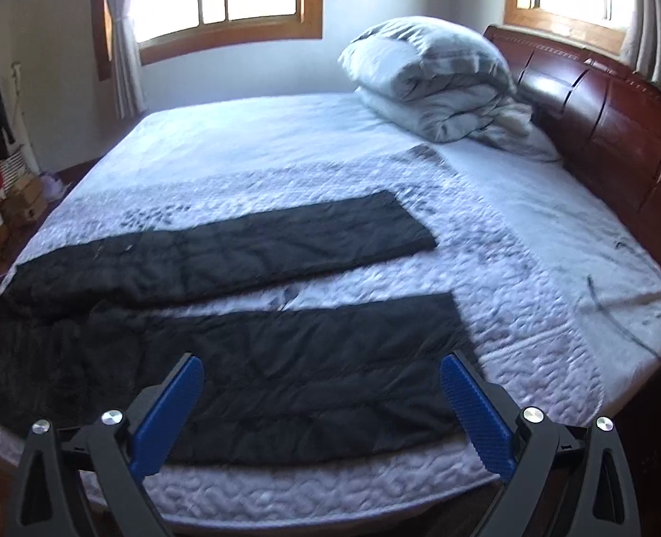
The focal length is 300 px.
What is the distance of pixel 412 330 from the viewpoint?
37.6 centimetres

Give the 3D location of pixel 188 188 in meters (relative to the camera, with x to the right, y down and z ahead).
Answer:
(-0.385, -0.220, 0.718)

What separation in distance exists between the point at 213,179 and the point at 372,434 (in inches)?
28.93

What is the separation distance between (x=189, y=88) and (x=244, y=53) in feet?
1.621

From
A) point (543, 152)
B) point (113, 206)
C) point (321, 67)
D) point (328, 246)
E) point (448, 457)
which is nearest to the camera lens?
point (448, 457)

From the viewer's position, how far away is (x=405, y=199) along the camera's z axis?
667 millimetres

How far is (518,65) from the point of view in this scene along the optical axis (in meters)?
1.056

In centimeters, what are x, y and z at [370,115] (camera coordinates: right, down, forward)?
(18.3, -69.0, 119.7)

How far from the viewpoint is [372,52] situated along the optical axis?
1052 mm

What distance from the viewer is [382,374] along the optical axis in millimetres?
330

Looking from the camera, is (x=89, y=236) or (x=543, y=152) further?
(x=543, y=152)

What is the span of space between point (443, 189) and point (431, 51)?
0.589 meters

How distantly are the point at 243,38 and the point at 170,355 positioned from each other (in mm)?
2205

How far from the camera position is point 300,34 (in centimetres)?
162.5

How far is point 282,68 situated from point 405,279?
6.658 feet

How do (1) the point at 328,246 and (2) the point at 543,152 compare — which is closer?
(1) the point at 328,246

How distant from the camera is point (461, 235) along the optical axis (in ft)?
1.836

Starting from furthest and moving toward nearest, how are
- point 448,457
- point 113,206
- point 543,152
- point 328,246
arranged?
1. point 543,152
2. point 113,206
3. point 328,246
4. point 448,457

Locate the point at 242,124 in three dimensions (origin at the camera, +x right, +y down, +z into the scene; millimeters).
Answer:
(-372, -611, 1109)

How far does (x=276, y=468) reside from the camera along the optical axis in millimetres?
258

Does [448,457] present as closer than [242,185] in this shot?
Yes

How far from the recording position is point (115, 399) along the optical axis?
26.8 cm

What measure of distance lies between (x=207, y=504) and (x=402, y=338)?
31.1cm
